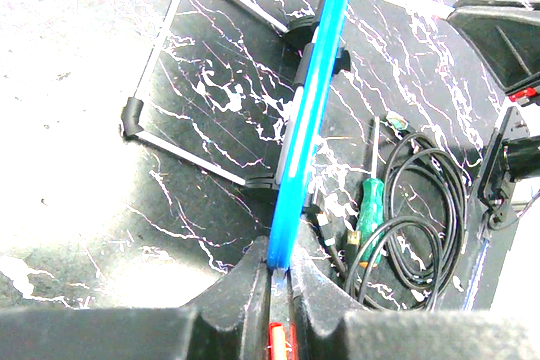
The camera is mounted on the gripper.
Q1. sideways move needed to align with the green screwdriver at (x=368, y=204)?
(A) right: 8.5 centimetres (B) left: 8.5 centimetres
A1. A

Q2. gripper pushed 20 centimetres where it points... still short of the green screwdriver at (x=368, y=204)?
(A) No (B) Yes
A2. A

